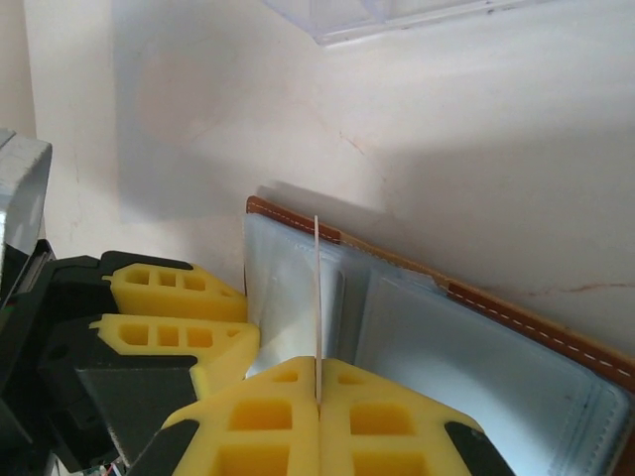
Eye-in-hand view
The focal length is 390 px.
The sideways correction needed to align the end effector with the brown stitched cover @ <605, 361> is 6.2 centimeters right.
